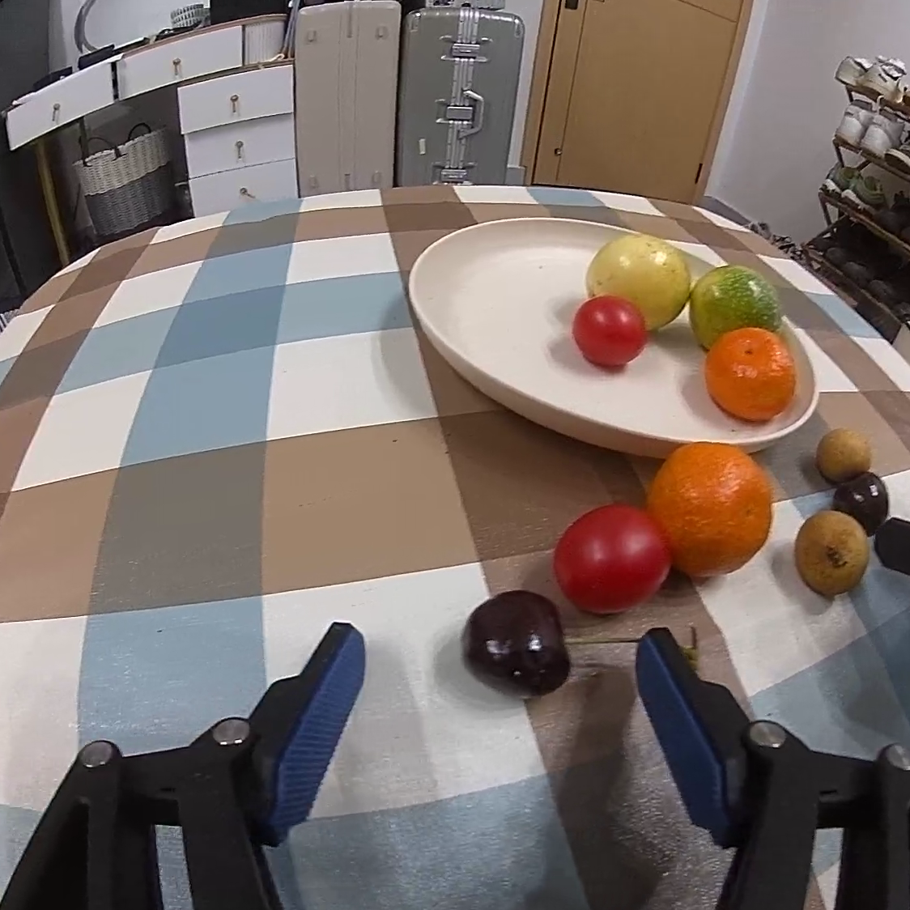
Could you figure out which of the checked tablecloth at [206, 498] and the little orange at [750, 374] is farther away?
little orange
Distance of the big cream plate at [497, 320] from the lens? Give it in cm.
25.0
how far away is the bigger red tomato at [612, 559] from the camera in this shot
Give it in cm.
14.0
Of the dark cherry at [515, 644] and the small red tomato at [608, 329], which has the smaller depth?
dark cherry
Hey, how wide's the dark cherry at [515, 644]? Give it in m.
0.027
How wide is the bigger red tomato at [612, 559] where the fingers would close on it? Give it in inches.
1.4
